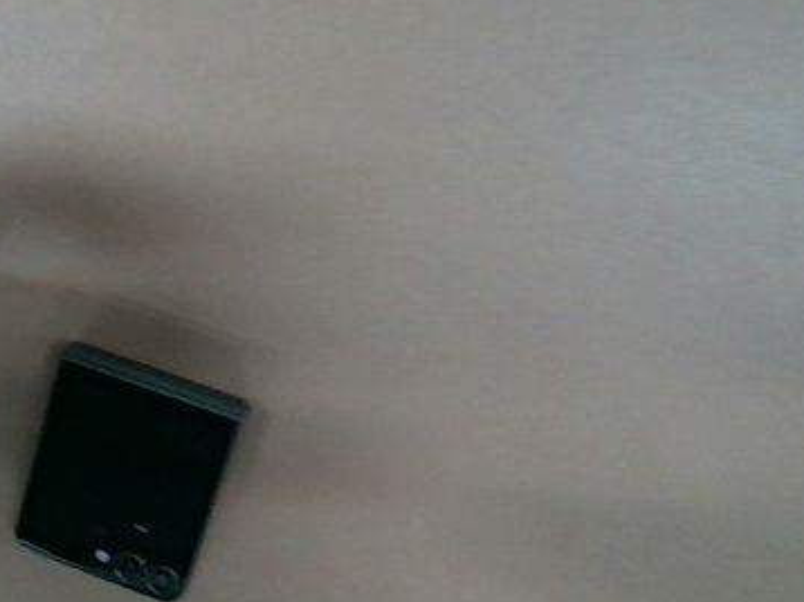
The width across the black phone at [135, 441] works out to 7 cm.
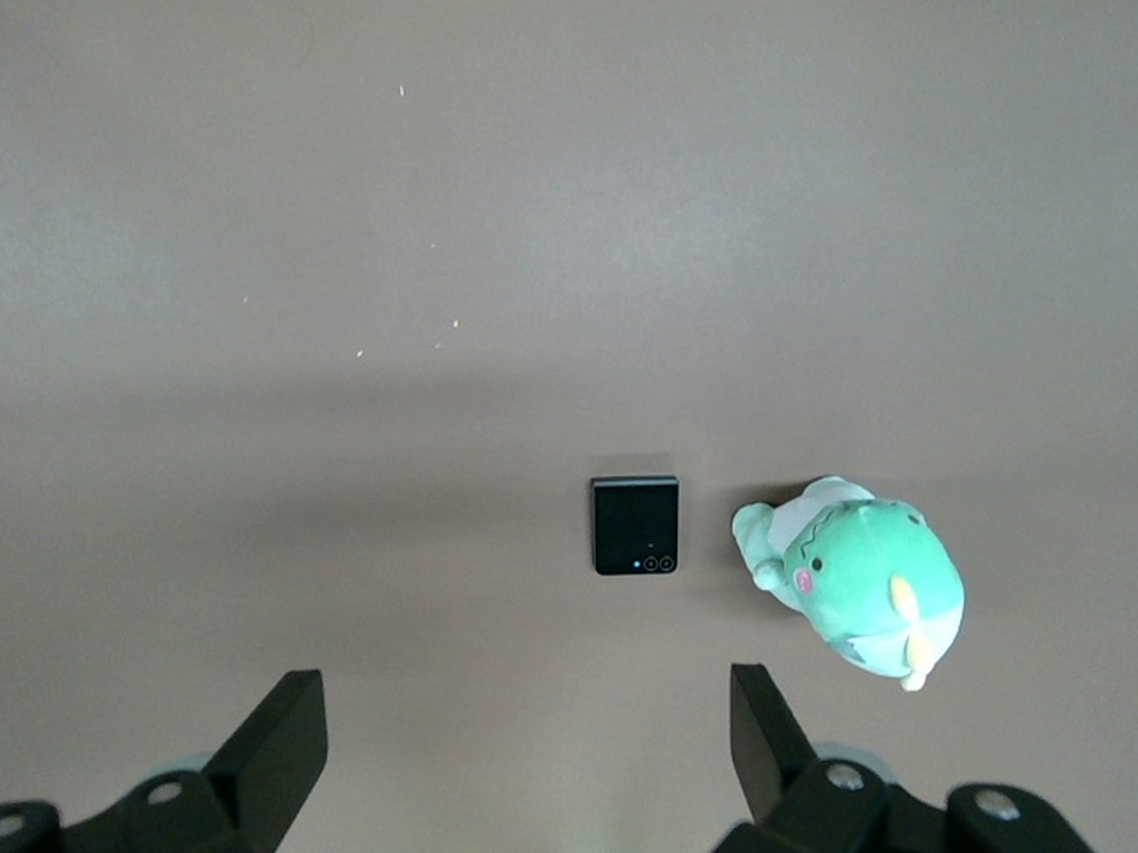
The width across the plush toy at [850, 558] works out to 10 cm.
